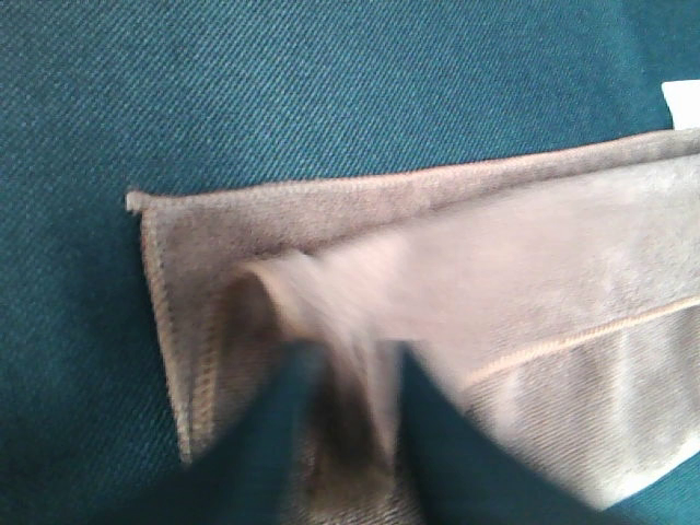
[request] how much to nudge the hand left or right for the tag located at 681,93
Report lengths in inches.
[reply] right by 6.7 inches
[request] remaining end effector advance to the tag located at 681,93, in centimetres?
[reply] around 17.6 centimetres
